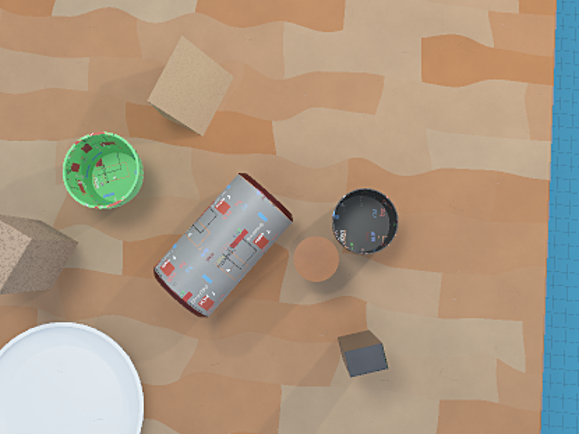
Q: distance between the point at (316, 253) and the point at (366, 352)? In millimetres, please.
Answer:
92 millimetres.
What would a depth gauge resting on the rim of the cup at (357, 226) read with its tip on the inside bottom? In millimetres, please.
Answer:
44 millimetres.
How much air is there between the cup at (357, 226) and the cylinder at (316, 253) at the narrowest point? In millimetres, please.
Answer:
7 millimetres.
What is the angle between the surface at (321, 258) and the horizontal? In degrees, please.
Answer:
0°.
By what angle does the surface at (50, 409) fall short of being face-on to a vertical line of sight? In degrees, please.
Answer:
0°.
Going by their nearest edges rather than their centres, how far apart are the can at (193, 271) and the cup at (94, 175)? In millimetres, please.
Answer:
57 millimetres.
